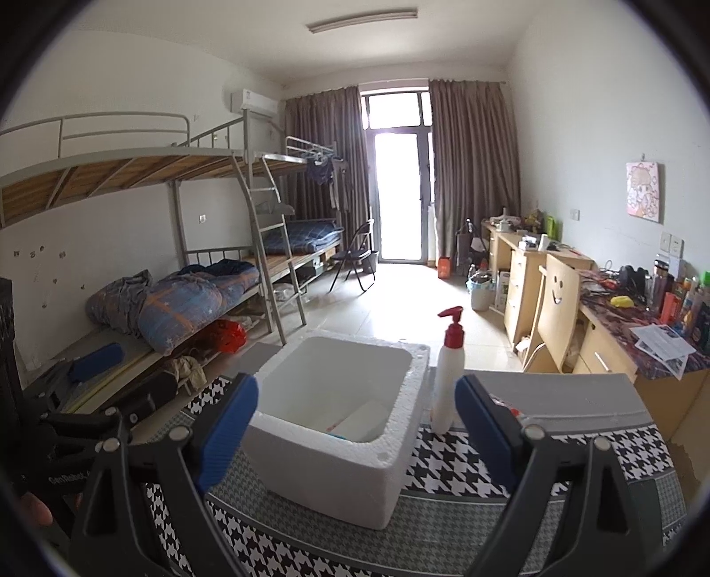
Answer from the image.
<question>Depth estimate for the surface at (x=345, y=213), please. (Unit: feet) Answer in JSON.</question>
<answer>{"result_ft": 12.0}</answer>
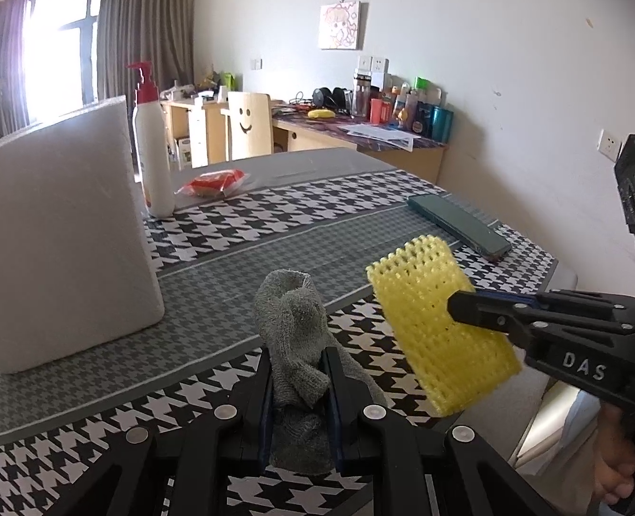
<question>Depth estimate for the surface at (x=236, y=213), please. (Unit: feet) Answer in JSON.</question>
<answer>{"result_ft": 1.2}</answer>
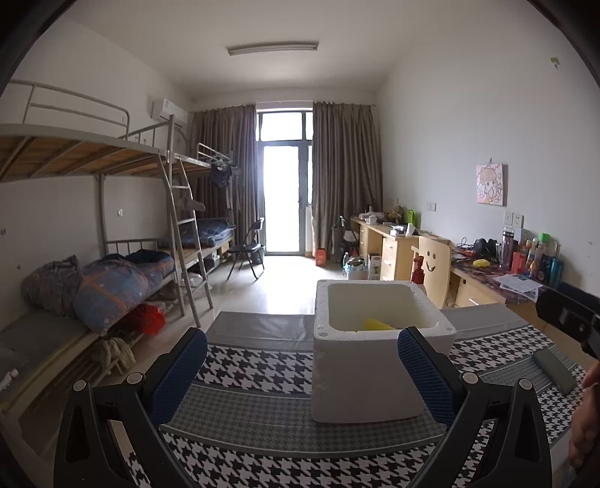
<question>Depth estimate for the surface at (x=460, y=103), please. (Unit: feet) Answer in JSON.</question>
<answer>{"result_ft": 4.1}</answer>
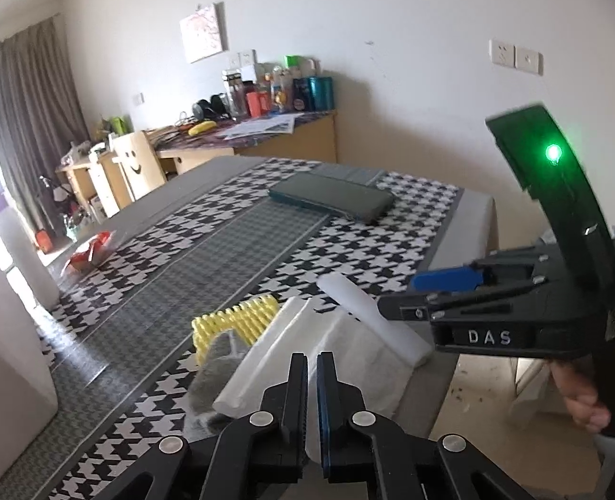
<question>Depth estimate for the surface at (x=336, y=224), please. (Unit: feet) Answer in JSON.</question>
<answer>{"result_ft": 1.1}</answer>
